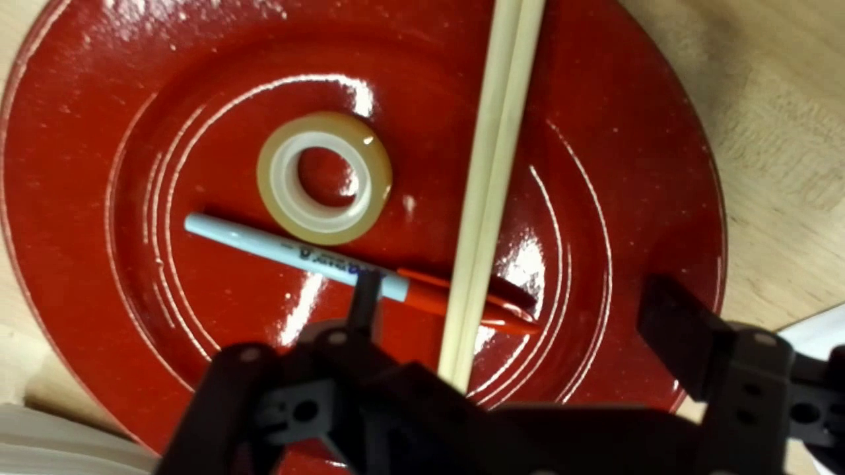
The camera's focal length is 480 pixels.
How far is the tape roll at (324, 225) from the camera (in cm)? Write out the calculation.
Actual size ≈ 4.5 cm
Opposite edges: (302, 117), (348, 241)
Size in pixels = √((348 - 302)² + (241 - 117)²) = 132 px
Depth = focal length · actual size / size in pixels = 480 · 4.5 / 132 = 16.4 cm
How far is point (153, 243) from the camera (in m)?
0.194
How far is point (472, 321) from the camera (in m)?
0.172
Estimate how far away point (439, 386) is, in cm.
9.0
